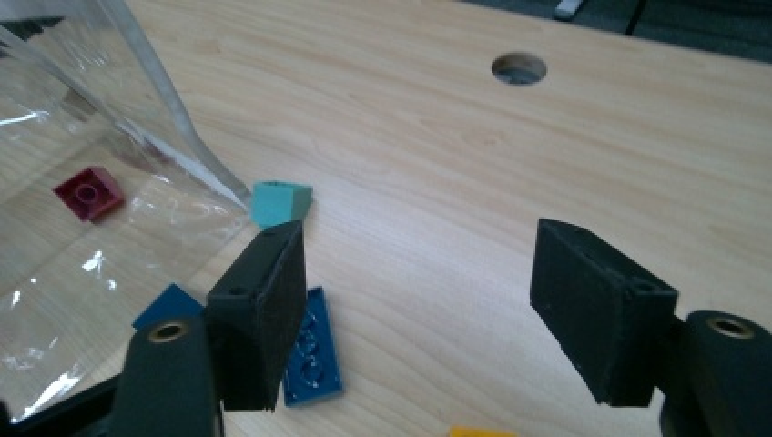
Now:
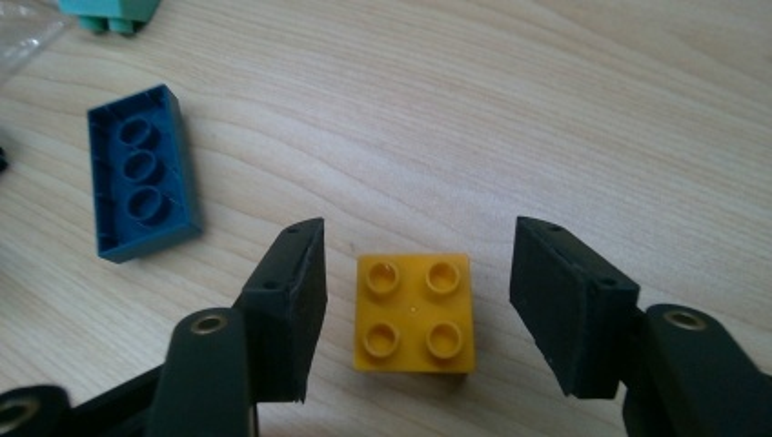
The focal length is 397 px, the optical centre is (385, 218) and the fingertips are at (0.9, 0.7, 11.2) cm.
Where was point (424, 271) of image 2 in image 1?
out of view
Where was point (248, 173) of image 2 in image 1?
[370, 349]
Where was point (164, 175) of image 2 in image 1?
[319, 348]
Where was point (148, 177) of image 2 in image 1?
[311, 350]
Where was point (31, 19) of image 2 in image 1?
[225, 215]
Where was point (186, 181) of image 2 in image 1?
[334, 355]
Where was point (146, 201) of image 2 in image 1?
[310, 367]
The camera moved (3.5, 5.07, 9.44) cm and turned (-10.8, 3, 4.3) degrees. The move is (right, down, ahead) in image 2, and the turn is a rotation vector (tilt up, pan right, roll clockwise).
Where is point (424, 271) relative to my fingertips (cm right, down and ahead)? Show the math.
Match in image 1: out of view, so can't triangulate
Depth by eye ≈ 10.9 cm
Right of the camera = (x - centre x) * depth / focal length = (424 - 385) * 10.9 / 397 = 1.1 cm
Down from the camera = (y - centre y) * depth / focal length = (271 - 218) * 10.9 / 397 = 1.5 cm
Offset = (right, down, depth) - fingertips = (1.1, 1.5, 10.9) - (0.9, 0.7, 11.2) = (0.2, 0.8, -0.3) cm
Between the fingers? yes
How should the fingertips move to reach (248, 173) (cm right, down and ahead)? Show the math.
Match in image 1: (370, 349)
Lens distortion: small
With the camera's turn undone = (370, 349) rotated by (10.8, -3, -4.3) degrees = (357, 272)
Disparity in x = 357 - 248 = 109 px
Pixels from centre = 357 - 385 = -28 px
Depth = (focal length * move right - pixels from centre * move ahead) / disparity = (397 * 3.5 - (-28) * 9.44) / 109 = (1389.5 - (-264.32)) / 109 = 1653.82 / 109 = 15.2 cm
Right of the camera = (x - centre x) * depth / focal length = (248 - 385) * 15.2 / 397 = -5.2 cm
Down from the camera = (y - centre y) * depth / focal length = (173 - 218) * 15.2 / 397 = -1.7 cm
Offset = (right, down, depth) - fingertips = (-5.2, -1.7, 15.2) - (0.9, 0.7, 11.2) = (-6.1, -2.4, 4.0) cm
Between the fingers? no
